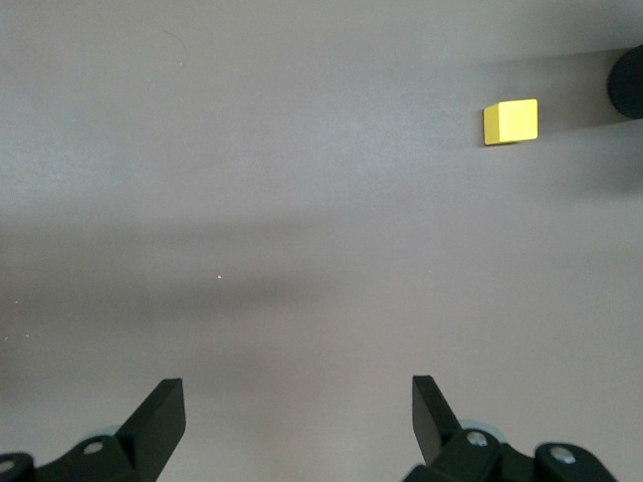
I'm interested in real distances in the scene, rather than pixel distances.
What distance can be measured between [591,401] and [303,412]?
45.6 cm

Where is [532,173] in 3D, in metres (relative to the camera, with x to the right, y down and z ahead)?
(0.299, -0.099, 0.553)

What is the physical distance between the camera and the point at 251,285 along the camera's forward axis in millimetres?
581

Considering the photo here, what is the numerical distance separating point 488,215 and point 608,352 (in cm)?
29.4

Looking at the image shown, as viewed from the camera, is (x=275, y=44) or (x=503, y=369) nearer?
(x=275, y=44)

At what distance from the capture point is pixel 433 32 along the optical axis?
0.523 m

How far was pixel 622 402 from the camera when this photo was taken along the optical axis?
0.611m

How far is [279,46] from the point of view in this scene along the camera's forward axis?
526 millimetres

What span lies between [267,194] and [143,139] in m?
0.192

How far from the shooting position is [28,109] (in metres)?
0.540

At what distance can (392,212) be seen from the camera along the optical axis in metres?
0.563

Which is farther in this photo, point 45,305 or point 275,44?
point 45,305

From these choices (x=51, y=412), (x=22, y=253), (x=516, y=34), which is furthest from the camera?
(x=51, y=412)

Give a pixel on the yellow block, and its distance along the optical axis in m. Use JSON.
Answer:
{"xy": [510, 123], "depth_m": 0.493}

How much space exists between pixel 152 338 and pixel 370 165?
0.422 metres

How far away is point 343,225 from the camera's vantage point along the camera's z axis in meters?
0.566

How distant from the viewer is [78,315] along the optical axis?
0.590m

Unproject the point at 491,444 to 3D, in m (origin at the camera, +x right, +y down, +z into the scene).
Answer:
(0.044, 0.053, 0.102)
